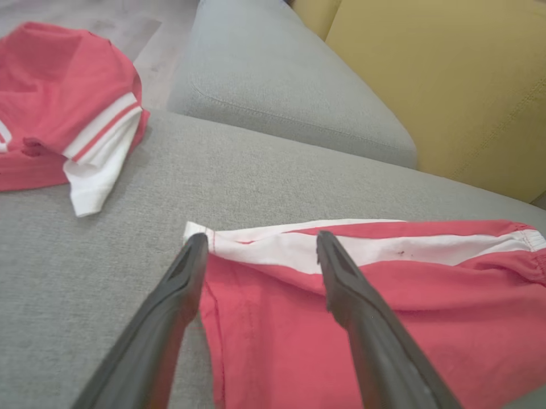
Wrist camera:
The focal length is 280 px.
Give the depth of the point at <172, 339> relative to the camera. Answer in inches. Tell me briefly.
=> About 2.7 in.
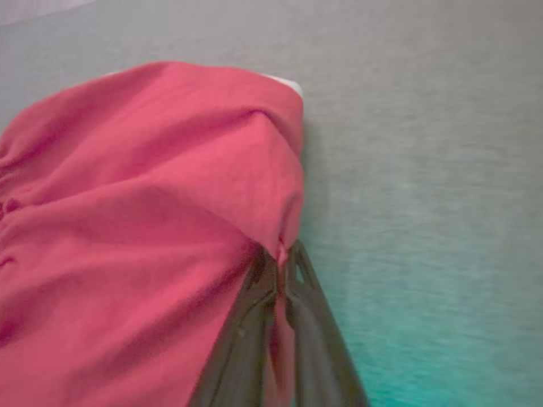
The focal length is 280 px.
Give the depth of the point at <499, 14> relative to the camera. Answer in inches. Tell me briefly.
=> About 5.8 in.
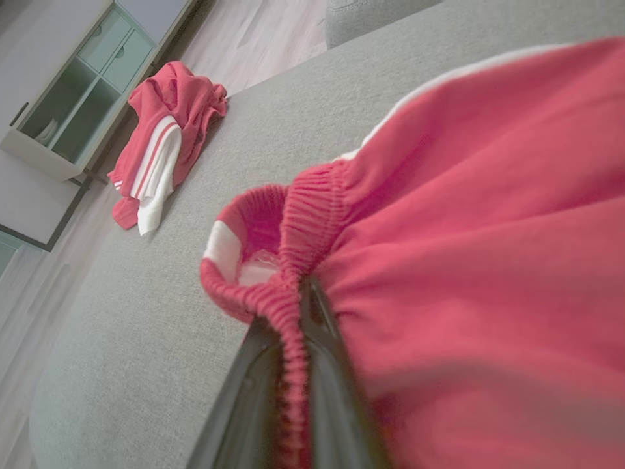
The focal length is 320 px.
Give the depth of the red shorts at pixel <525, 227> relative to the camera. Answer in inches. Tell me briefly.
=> About 3.6 in.
